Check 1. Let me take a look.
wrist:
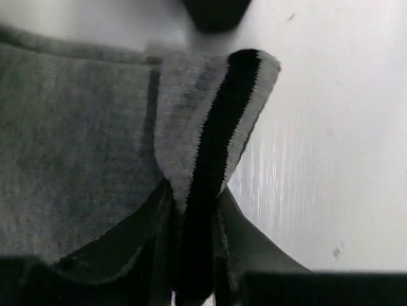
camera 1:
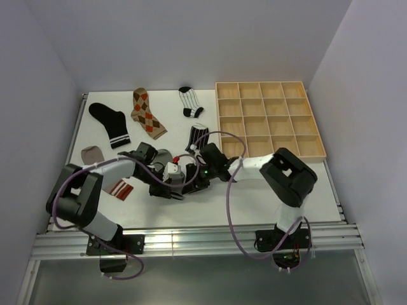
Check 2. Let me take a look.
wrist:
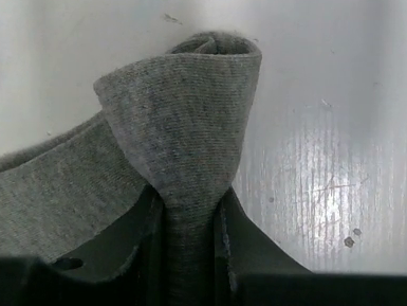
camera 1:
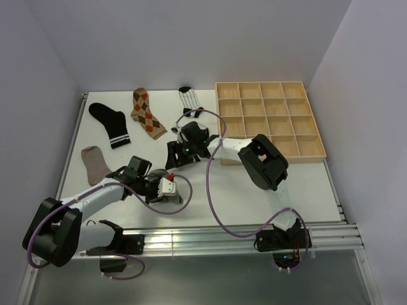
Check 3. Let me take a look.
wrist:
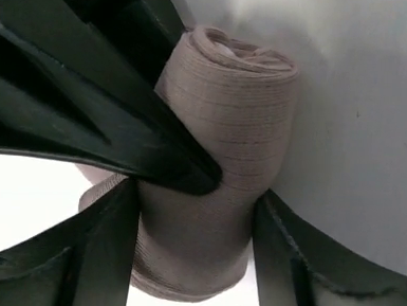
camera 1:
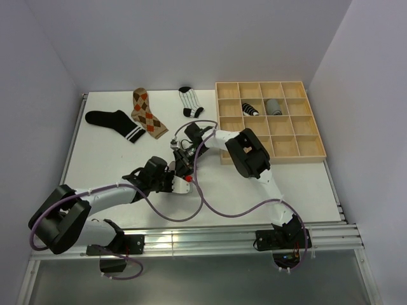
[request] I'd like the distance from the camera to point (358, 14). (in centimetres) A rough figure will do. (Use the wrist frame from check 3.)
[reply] 12
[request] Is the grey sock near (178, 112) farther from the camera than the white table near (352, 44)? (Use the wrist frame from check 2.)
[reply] no
